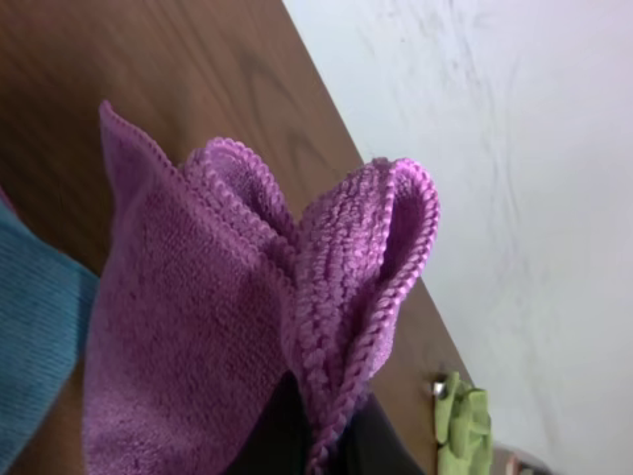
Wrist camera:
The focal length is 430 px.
the point at x=596, y=325 z-depth: 0.729 m
sensor-to-point at x=392, y=124 distance: 0.517 m
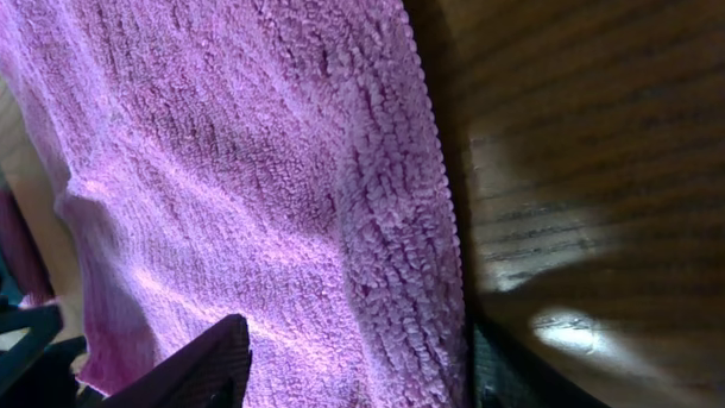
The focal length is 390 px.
the point at x=146, y=173 z-depth: 0.166 m
sensor-to-point at x=398, y=324 distance: 0.091 m
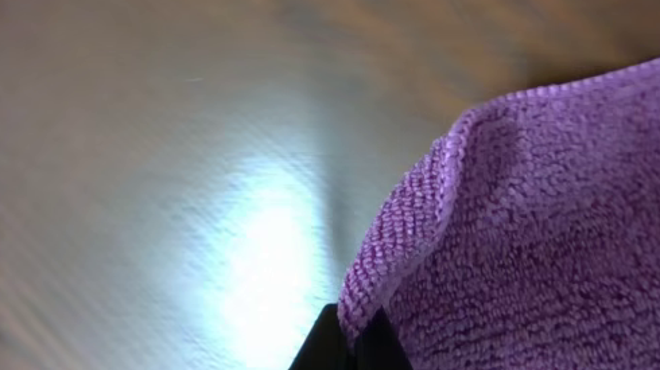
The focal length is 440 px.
the point at x=245, y=139 z-depth: 0.149 m
sensor-to-point at x=531, y=237 distance: 0.118 m
